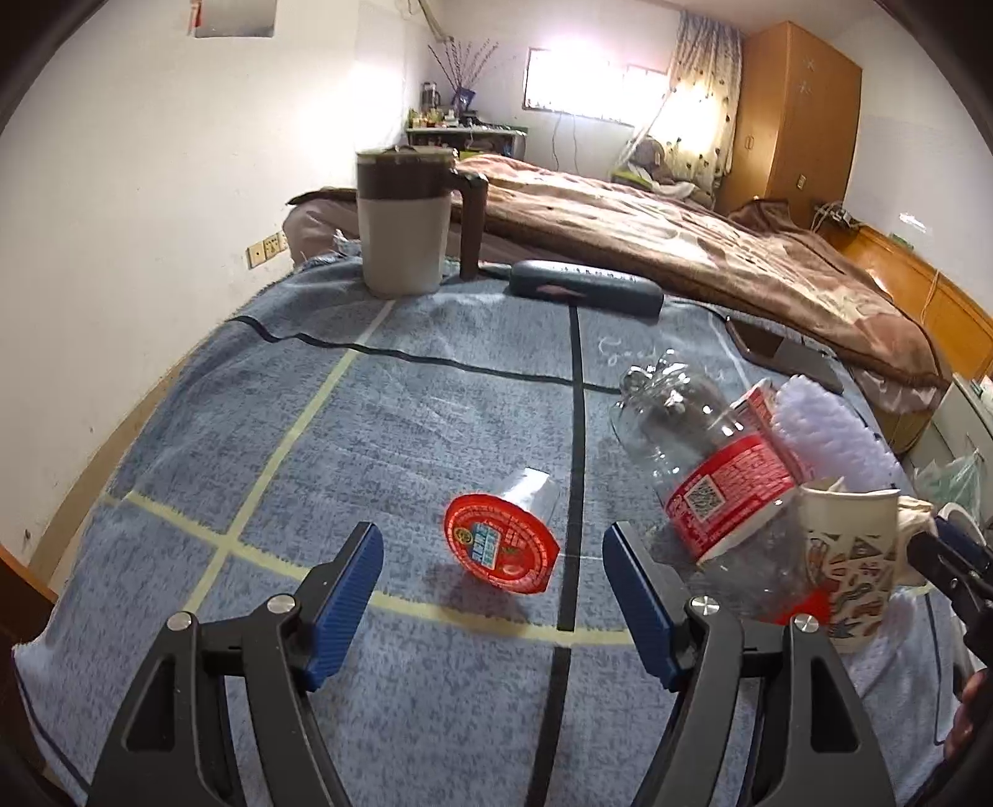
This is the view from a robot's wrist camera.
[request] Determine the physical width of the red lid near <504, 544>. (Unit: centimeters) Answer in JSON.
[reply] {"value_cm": 4.4}
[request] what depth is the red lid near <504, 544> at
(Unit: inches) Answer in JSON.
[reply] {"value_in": 5.3}
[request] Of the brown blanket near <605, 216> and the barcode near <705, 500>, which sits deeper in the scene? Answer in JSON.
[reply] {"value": "brown blanket"}
